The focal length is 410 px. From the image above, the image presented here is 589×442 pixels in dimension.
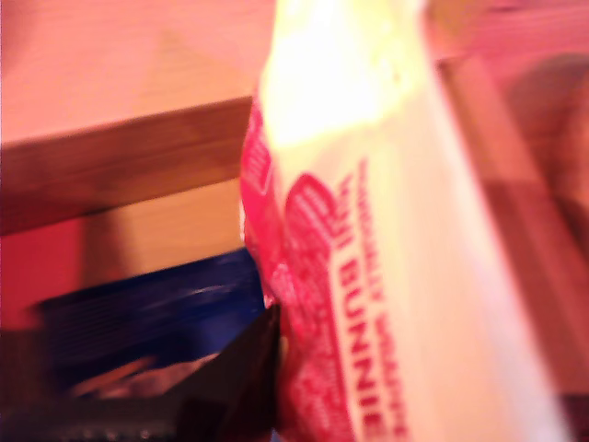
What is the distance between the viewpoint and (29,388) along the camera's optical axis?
0.152 m

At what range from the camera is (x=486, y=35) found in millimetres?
265

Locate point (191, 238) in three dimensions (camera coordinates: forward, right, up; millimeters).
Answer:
(184, -48, -6)

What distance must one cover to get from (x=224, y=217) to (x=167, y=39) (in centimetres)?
7.7

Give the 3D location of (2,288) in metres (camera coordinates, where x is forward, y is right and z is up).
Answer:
(0.161, -0.115, -0.024)

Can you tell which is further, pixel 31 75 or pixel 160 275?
pixel 160 275

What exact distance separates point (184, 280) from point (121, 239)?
32mm

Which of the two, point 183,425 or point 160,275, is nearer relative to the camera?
point 183,425

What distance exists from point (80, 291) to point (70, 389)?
0.036m

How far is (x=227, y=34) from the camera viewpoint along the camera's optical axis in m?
0.148

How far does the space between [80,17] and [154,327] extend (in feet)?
0.376

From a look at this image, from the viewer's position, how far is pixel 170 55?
0.140 m

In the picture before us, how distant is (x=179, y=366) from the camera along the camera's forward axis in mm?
165

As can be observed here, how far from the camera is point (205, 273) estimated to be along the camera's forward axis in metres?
0.179

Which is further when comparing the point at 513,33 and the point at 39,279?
the point at 513,33

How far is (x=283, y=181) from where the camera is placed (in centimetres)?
9.6

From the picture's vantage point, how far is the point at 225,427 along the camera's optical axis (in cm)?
7.5

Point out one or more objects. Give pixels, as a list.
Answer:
- bag (368,277)
